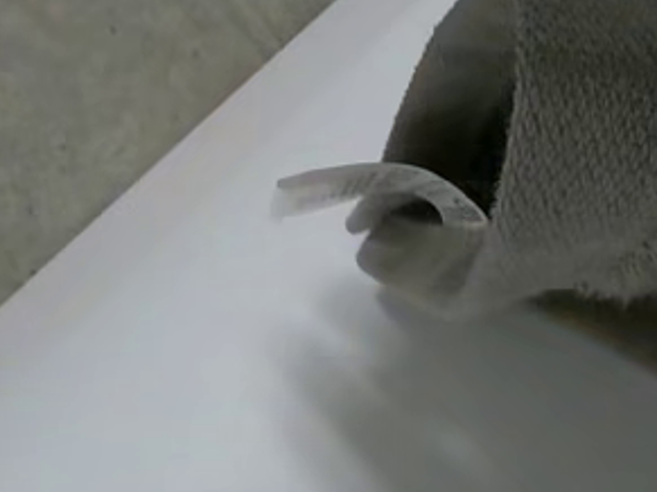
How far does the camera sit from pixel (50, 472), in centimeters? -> ~34.1 cm.
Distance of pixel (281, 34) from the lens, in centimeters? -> ~64.8 cm.
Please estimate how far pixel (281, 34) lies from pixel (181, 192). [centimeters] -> ~17.9 cm.
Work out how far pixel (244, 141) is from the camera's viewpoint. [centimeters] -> ~52.7 cm.
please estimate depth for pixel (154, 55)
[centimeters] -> ~62.0 cm.
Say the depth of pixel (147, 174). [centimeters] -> ~62.4 cm.
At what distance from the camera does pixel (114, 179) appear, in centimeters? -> ~62.9 cm.
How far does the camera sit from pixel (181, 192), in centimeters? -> ~52.7 cm.
